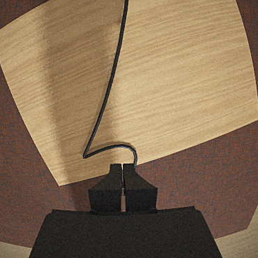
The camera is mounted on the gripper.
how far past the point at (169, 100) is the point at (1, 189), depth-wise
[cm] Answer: 5.7
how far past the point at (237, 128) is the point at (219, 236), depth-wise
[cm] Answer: 11.0
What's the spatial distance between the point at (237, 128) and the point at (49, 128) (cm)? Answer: 30.7
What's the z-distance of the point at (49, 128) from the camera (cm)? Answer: 27.1
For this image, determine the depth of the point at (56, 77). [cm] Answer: 24.4
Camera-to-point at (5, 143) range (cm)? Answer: 28.0
